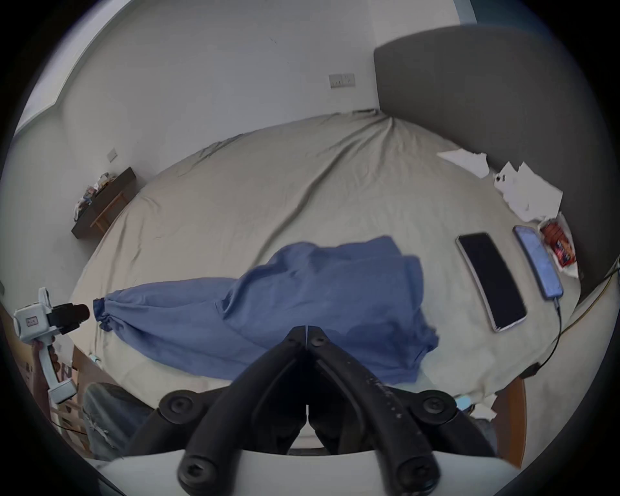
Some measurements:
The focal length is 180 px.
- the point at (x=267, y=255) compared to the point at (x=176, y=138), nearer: the point at (x=267, y=255)
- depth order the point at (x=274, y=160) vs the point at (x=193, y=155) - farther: the point at (x=193, y=155)
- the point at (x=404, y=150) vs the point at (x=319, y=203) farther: the point at (x=404, y=150)
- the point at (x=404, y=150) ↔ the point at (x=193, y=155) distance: 56 inches
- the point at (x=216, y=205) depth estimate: 17 inches
